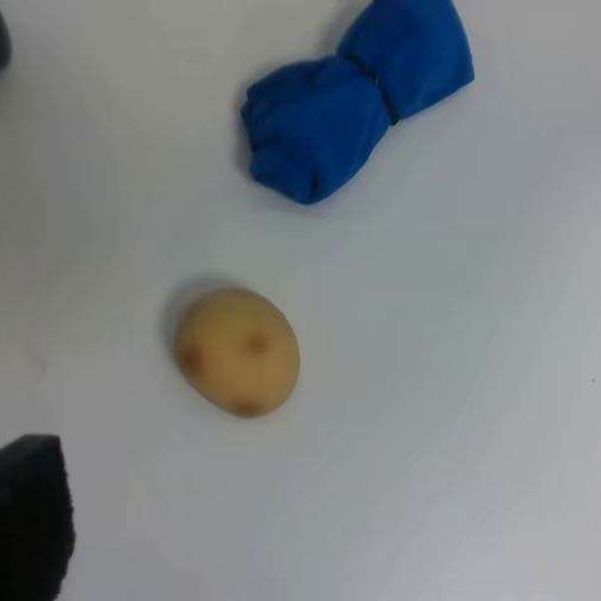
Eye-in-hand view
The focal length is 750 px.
Distance from the claw tips to the blue cloth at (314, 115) is estimated at 34.0cm.
Right now, the potato is 29.1cm from the gripper tips.
